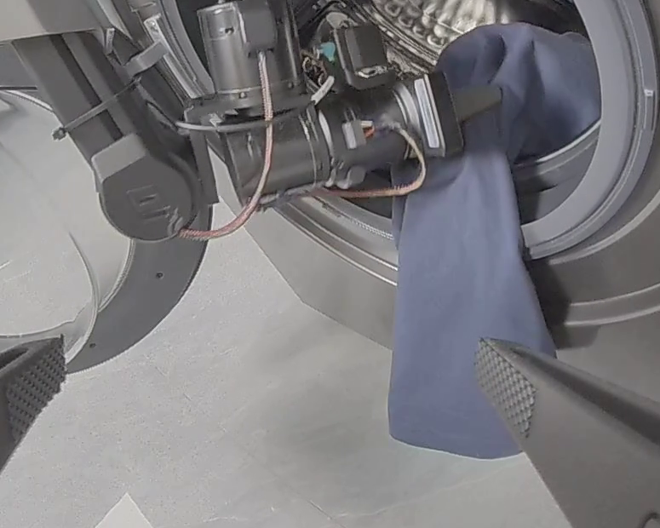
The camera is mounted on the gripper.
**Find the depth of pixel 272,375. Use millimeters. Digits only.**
712

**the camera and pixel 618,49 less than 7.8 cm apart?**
Nope

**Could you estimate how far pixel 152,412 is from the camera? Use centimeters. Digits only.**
74.9

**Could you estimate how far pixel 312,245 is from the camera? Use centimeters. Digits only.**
48.9

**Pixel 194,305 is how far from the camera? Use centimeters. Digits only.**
86.5

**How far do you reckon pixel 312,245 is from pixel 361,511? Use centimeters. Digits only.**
33.8

